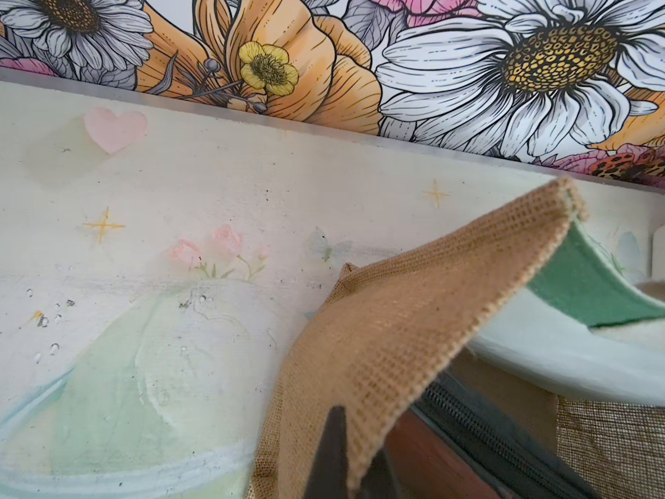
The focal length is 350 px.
Relative to the camera, the spot at pixel (74, 422) sits at a depth of 263 millimeters.
The spot at pixel (104, 43) has a depth from the camera of 335 millimeters.
The straight-line distance between the spot at pixel (658, 27) and the spot at pixel (465, 136) is 195 millimeters.
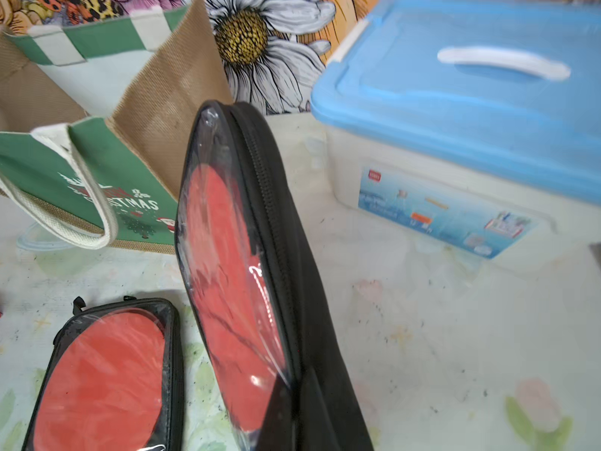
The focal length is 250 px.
Relative to the camera, the spot at pixel (31, 173) sits at a depth of 259 millimeters.
The spot at pixel (162, 223) has a depth from the camera of 340 millimeters.
The straight-line distance between the spot at pixel (366, 156) and the spot at pixel (150, 268) is 361 millimeters.
